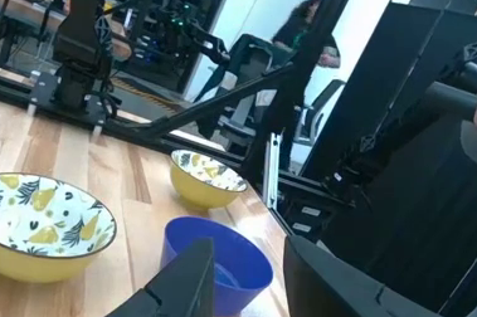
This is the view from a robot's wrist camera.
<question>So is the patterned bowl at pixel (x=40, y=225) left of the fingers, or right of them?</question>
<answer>Left</answer>
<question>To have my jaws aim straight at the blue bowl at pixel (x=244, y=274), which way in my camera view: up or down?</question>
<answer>Down</answer>
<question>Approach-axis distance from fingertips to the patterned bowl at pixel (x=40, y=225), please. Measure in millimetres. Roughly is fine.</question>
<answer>Approximately 252 mm</answer>
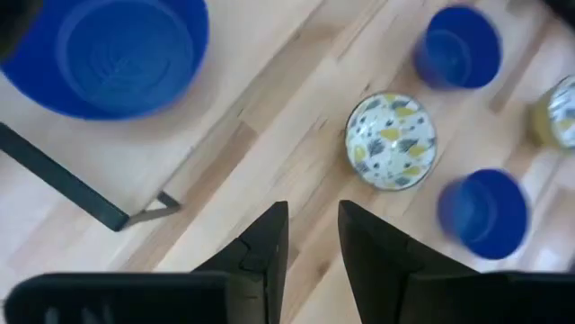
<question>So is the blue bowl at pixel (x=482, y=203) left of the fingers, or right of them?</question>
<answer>Right</answer>
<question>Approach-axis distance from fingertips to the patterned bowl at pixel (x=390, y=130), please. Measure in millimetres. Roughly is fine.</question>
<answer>Approximately 304 mm</answer>
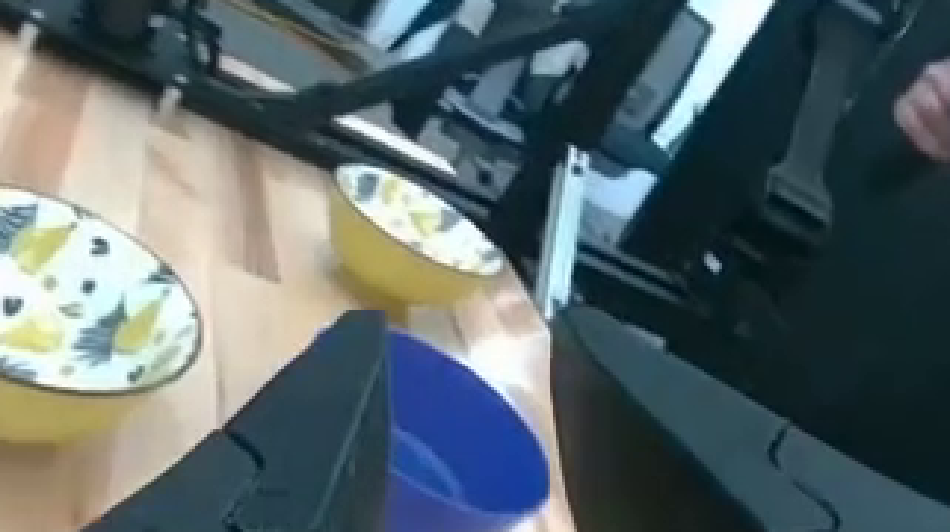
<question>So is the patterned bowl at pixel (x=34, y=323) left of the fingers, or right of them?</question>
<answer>Left</answer>
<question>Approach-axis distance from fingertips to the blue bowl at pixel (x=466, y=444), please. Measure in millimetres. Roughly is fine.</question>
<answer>Approximately 304 mm</answer>
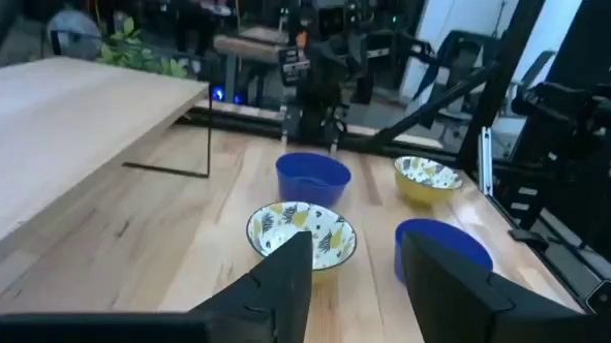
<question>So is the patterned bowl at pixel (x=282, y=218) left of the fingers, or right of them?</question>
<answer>Left</answer>
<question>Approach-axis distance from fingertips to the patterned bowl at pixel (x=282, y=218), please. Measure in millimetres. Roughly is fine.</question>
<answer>Approximately 285 mm</answer>
